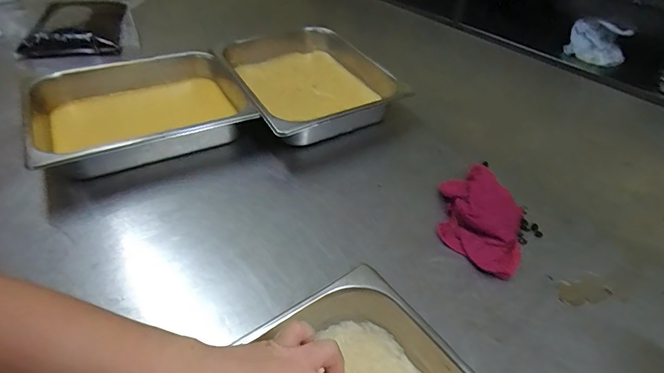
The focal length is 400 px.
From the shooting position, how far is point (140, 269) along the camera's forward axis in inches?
18.67

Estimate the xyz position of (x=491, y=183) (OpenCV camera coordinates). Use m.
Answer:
(0.218, -0.004, 0.550)

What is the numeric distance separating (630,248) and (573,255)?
3.48 inches

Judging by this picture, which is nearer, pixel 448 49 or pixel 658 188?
pixel 658 188

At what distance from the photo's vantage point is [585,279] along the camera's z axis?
49.3 centimetres

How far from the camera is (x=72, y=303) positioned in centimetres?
28.2

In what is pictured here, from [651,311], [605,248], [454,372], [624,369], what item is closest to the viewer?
[454,372]

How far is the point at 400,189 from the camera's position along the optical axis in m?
0.594

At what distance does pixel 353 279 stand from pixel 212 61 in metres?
0.545

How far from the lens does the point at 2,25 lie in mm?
959

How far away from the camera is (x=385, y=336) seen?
15.85 inches

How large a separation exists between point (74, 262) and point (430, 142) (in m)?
0.529

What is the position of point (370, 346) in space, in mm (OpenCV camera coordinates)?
(37, 156, 389)

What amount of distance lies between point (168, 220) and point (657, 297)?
2.012 ft

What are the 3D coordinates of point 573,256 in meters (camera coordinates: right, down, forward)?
(0.311, 0.090, 0.516)

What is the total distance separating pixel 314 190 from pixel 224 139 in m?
0.172

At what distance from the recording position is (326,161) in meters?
0.646

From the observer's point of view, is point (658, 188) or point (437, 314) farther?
point (658, 188)

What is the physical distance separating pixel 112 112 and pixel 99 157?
0.574 feet

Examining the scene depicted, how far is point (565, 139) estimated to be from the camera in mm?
704

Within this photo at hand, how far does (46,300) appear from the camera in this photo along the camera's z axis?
0.273 m

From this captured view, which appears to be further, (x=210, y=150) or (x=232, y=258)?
(x=210, y=150)

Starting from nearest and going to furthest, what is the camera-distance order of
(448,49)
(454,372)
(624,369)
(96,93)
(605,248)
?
(454,372), (624,369), (605,248), (96,93), (448,49)
